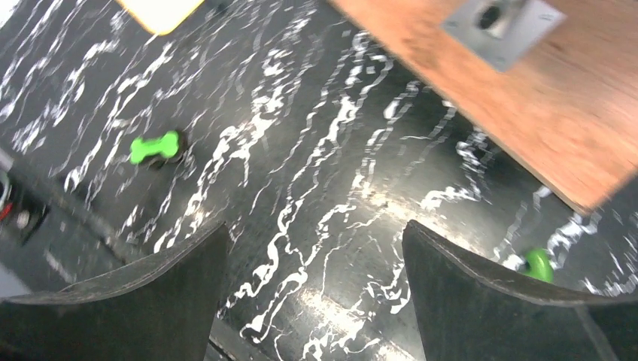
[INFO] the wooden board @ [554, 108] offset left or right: 0.27 meters right
